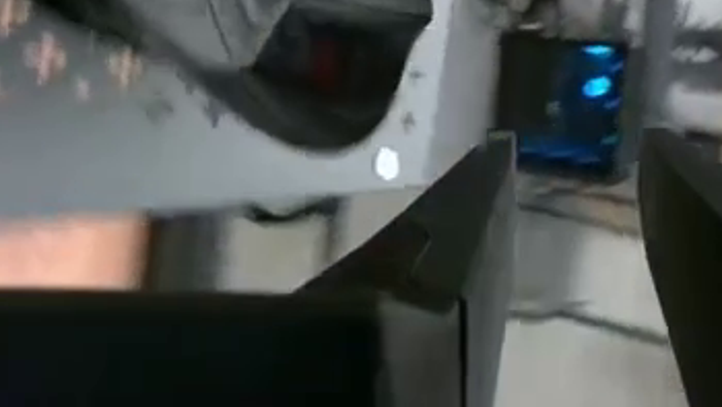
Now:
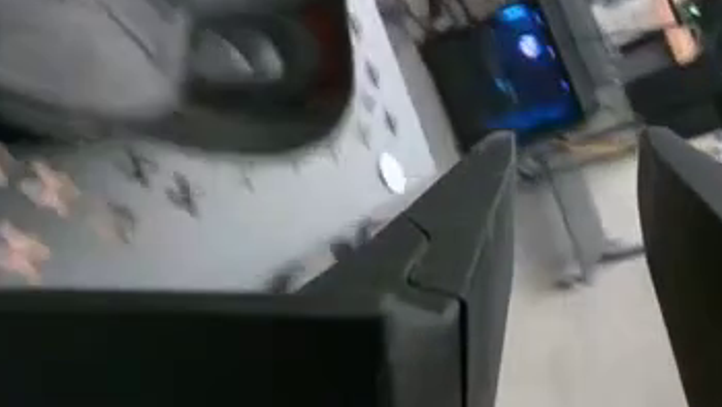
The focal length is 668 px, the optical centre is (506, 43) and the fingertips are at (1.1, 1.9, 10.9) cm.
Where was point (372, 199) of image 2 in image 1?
[362, 183]
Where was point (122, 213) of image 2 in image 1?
[163, 105]
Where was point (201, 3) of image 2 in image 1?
out of view
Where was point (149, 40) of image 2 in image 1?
[251, 8]
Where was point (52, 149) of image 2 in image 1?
[136, 47]
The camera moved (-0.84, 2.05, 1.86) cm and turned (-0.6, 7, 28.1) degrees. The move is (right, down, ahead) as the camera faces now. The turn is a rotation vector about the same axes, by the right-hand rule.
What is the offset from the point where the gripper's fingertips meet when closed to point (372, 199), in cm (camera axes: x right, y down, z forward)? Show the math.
Match in image 1: (362, 183)
Lens distortion: small
With the camera's turn undone = (362, 183) rotated by (0.6, -7, -28.1) degrees = (362, 252)
Shift in y = 252 - 199 = 53 px
Pixels from centre = 252 - 43 = 209 px
Depth = (focal length * move down - pixels from centre * move ahead) / shift = (668 * 2.05 - 209 * 1.86) / 53 = (1369.4 - 388.74) / 53 = 980.66 / 53 = 18.5 cm
Right of the camera = (x - centre x) * depth / focal length = (372 - 506) * 18.5 / 668 = -3.7 cm
Down from the camera = (y - centre y) * depth / focal length = (199 - 43) * 18.5 / 668 = 4.3 cm
From the fingertips = (right, down, depth) - fingertips = (-3.7, 4.3, 18.5) - (1.1, 1.9, 10.9) = (-4.8, 2.4, 7.6) cm
Between the fingers? no
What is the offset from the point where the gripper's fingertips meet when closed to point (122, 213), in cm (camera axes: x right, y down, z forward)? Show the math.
Match in image 1: (163, 105)
Lens distortion: small
With the camera's turn undone = (163, 105) rotated by (0.6, -7, -28.1) degrees = (132, 287)
Shift in y = 287 - 213 = 74 px
Pixels from centre = 287 - 43 = 244 px
Depth = (focal length * move down - pixels from centre * move ahead) / shift = (668 * 2.05 - 244 * 1.86) / 74 = (1369.4 - 453.84) / 74 = 915.56 / 74 = 12.4 cm
Right of the camera = (x - centre x) * depth / focal length = (122 - 506) * 12.4 / 668 = -7.1 cm
Down from the camera = (y - centre y) * depth / focal length = (213 - 43) * 12.4 / 668 = 3.2 cm
From the fingertips = (right, down, depth) - fingertips = (-7.1, 3.2, 12.4) - (1.1, 1.9, 10.9) = (-8.2, 1.3, 1.5) cm
Between the fingers? no
